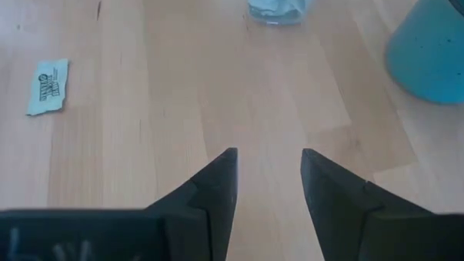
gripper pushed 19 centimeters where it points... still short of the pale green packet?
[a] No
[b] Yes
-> [a] No
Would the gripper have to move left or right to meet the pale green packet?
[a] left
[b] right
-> [a] left
